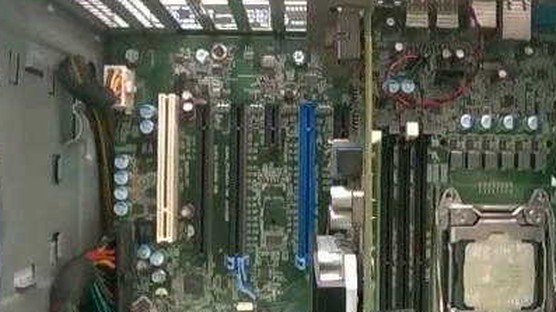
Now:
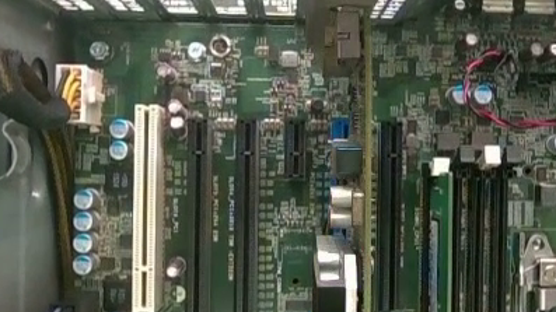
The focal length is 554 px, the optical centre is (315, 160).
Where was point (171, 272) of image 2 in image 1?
[184, 213]
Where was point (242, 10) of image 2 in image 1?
[234, 26]
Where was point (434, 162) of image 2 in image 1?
[372, 135]
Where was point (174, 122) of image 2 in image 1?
[186, 106]
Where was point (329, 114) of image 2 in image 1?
[298, 100]
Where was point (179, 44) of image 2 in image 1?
[189, 50]
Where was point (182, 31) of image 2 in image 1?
[191, 41]
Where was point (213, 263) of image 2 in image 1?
[214, 208]
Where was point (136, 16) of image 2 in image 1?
[159, 31]
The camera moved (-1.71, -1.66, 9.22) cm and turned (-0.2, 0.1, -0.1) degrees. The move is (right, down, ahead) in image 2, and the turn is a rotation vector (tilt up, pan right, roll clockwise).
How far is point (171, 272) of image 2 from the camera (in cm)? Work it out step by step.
In image 1: (184, 213)
Lens distortion: small
Without the rotation = (184, 213) rotated by (0.2, -0.1, 0.1) degrees = (183, 211)
Parallax in y = 211 − 272 = -61 px
Pixels from centre = 211 − 160 = 51 px
Depth = (focal length × move down − pixels from centre × move ahead) / parallax = (554 × (-1.66) − 51 × 9.22) / (-61) = (-919.64 − 470.22) / (-61) = -1389.86 / (-61) = 22.8 cm
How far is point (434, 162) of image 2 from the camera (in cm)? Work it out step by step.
In image 1: (372, 135)
Lens distortion: small
Without the rotation = (372, 135) rotated by (0.2, -0.1, 0.1) degrees = (371, 133)
Parallax in x = 371 − 434 = -63 px
Pixels from centre = 371 − 315 = 56 px
Depth = (focal length × move right − pixels from centre × move ahead) / parallax = (554 × (-1.71) − 56 × 9.22) / (-63) = (-947.34 − 516.32) / (-63) = -1463.66 / (-63) = 23.2 cm
